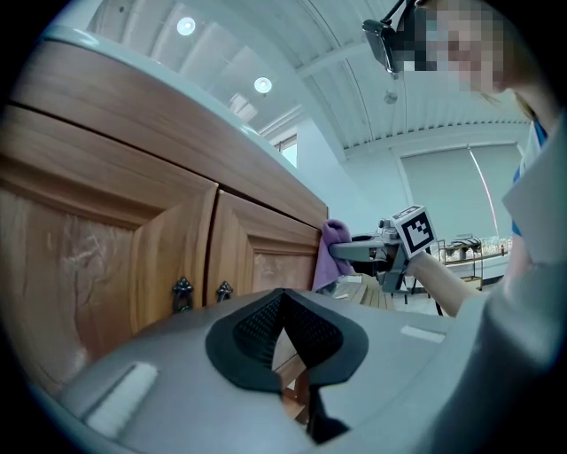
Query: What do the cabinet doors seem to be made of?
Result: Wood
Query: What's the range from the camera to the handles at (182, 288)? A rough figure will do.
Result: Depth: 3 inches.
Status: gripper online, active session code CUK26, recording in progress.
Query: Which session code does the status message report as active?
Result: CUK26
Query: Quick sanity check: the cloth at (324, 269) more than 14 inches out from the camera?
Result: no
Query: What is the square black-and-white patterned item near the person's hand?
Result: A fiducial marker
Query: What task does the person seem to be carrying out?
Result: They seem to be wiping down the cabinetry using a hand-held gripper.
